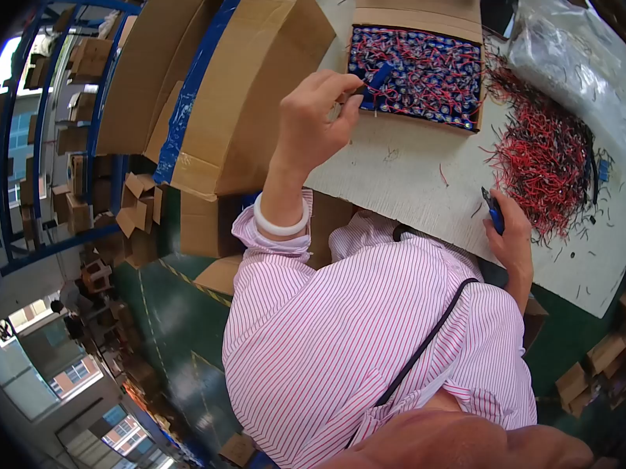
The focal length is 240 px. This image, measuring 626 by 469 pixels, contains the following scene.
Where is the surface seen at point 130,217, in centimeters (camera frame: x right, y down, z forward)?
(-164.4, -14.6, 171.2)

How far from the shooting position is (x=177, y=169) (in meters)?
0.308

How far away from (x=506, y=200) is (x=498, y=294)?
14.0cm

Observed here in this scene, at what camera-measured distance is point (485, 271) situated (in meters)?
0.426

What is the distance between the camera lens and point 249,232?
33.6 cm

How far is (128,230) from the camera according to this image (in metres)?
1.765

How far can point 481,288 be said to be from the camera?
229 millimetres

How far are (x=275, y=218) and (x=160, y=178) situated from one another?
8.05 inches

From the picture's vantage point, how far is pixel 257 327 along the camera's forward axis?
0.687 feet

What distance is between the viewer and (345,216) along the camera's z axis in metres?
0.669

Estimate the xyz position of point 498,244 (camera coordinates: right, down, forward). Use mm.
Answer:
(266, 15, 275)

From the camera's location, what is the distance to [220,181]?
319 millimetres

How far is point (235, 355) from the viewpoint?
0.191 meters

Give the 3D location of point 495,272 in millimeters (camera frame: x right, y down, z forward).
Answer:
(403, 86, 420)
